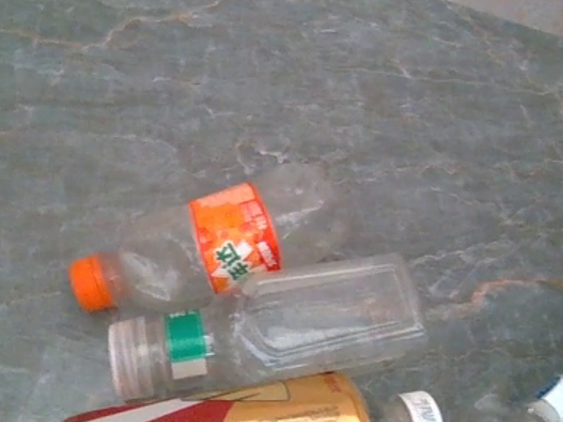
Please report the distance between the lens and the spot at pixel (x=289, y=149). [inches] 16.1 in
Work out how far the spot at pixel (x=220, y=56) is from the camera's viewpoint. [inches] 17.4 in
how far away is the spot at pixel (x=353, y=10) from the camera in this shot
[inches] 19.3 in
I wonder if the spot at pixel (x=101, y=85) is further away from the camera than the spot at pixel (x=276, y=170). yep
